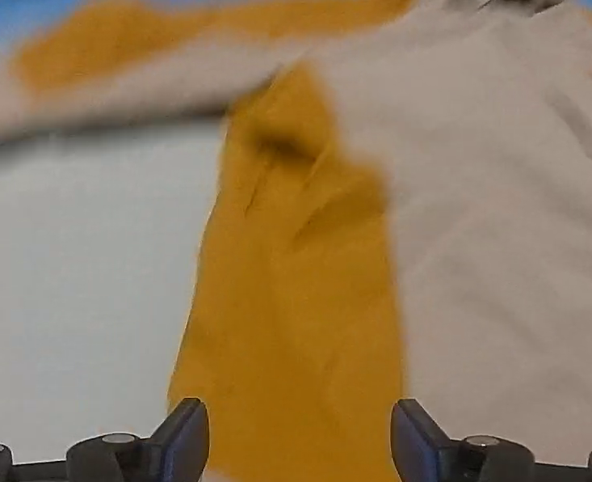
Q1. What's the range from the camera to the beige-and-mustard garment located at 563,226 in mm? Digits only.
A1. 358

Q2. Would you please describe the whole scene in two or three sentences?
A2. A beige garment with mustard-coloured panels is spread out on a pale, flat surface, with a sleeve stretching towards the left. Two dark gripper fingers reach in from the bottom of the view, and a bit of blue shows along the top edge. The picture is somewhat blurry.

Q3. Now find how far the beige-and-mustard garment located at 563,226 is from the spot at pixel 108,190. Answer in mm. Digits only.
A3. 314

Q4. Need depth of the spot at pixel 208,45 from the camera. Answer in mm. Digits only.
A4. 519

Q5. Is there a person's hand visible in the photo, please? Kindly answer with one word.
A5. No

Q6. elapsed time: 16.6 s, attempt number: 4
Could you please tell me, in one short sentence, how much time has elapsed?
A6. The elapsed time is 16.6 s.

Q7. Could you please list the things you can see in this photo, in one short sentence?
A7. I can see a two-coloured garment, a pale surface beneath it, and two dark gripper fingers.

